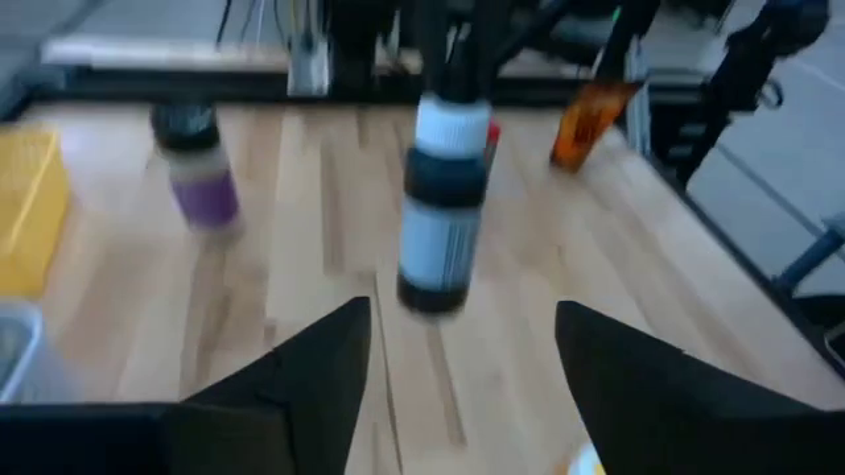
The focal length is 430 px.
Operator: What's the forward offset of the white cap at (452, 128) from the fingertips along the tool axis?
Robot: 0.063 m ahead.
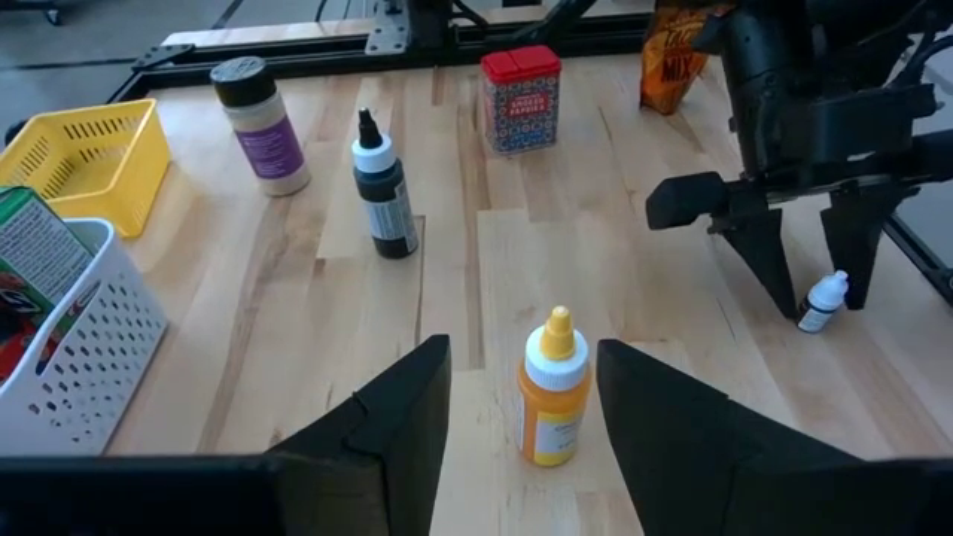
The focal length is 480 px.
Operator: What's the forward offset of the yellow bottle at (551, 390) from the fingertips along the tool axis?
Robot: 0.083 m ahead.
